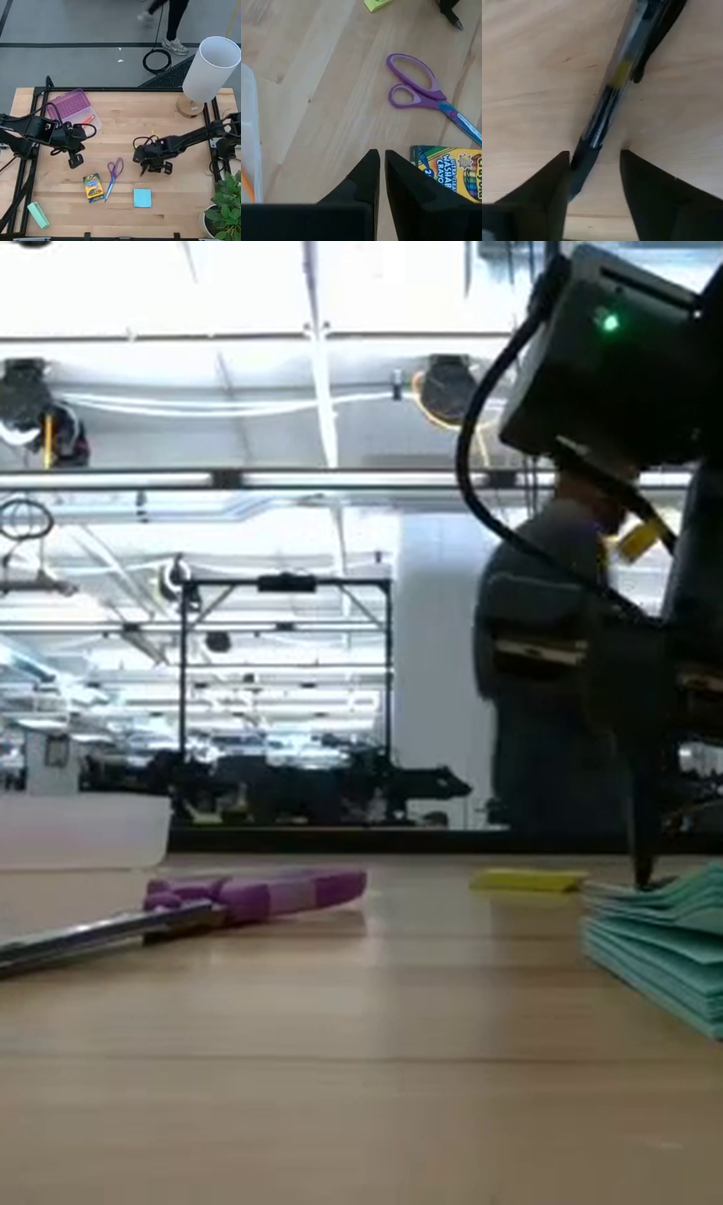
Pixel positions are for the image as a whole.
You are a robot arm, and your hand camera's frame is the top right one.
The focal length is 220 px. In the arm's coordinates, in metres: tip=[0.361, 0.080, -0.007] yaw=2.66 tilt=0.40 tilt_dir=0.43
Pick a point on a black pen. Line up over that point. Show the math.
Black pen: pixel (616, 79)
Going straight down, the gripper lands at: (594, 158)
Offset right in the image ~ 0.006 m
Offset up in the image ~ 0.045 m
Image right, in the arm's axes = (cos(yaw), sin(yaw)) = (cos(2.66), sin(2.66)) = (-0.886, 0.463)
Image up, in the arm's axes = (-sin(yaw), cos(yaw)) = (-0.463, -0.886)
Move = offset right * image right + offset up * image up = 0.006 * (-0.886, 0.463) + 0.045 * (-0.463, -0.886) = (-0.026, -0.037) m
New position = tip + move = (0.361, 0.080) + (-0.026, -0.037) = (0.335, 0.043) m
Distance to move = sqrt((-0.026)**2 + (-0.037)**2) = 0.045 m
Lined up before the move (within 0.02 m)? 0.045 >= 0.02, so no
